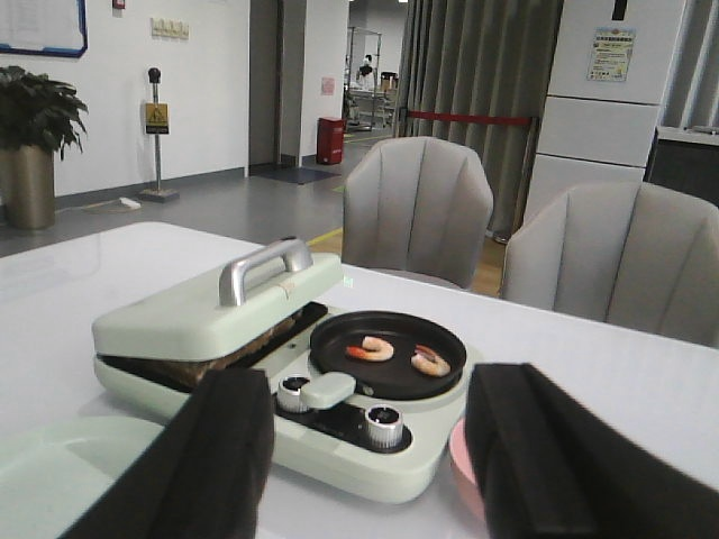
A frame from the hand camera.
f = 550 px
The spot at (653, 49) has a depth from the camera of 278.6 cm.
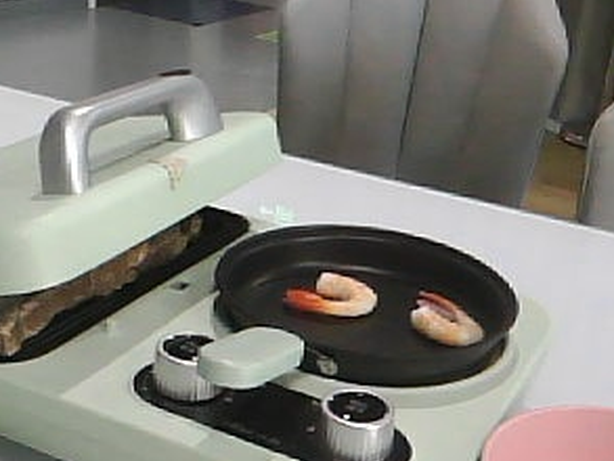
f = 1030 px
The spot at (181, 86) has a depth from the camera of 56.3 cm.
